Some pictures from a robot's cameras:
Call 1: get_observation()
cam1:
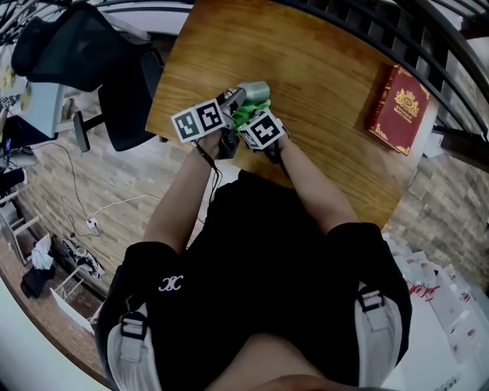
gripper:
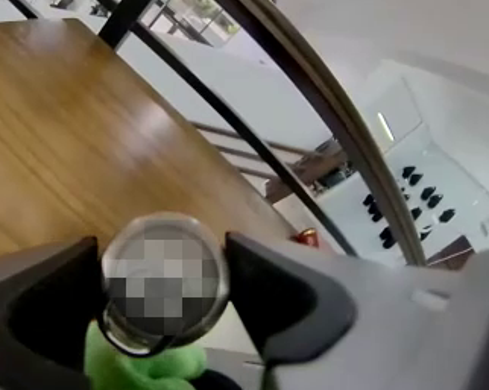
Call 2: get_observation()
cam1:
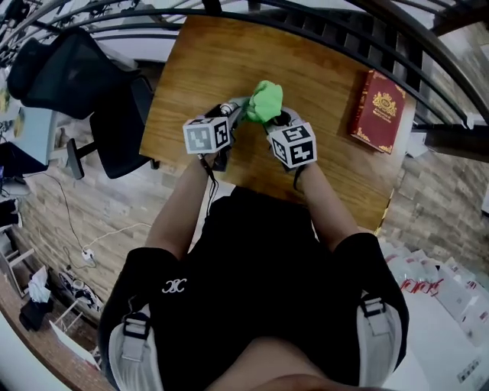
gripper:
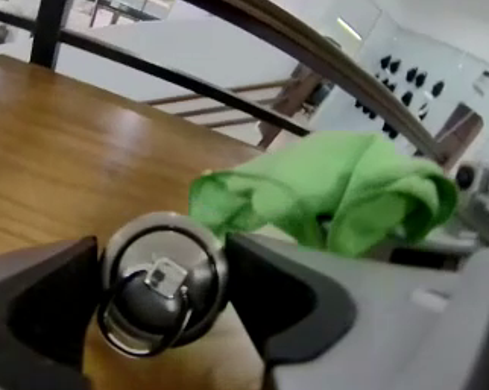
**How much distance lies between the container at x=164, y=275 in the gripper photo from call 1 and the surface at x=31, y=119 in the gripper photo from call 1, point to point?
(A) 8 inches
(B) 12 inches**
A

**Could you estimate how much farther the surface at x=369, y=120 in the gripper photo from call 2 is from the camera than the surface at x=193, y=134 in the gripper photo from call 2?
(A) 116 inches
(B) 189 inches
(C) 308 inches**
A

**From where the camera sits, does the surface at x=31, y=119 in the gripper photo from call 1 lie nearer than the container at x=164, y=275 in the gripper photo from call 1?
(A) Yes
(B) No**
B

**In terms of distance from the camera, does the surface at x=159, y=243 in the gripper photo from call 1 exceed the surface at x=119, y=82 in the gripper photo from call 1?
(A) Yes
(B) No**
B

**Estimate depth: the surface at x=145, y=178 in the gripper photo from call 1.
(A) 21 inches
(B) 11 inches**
B

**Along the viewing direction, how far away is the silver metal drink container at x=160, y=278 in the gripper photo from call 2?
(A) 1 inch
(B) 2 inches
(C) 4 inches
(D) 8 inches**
C

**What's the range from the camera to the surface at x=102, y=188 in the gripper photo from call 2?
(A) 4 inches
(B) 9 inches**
B

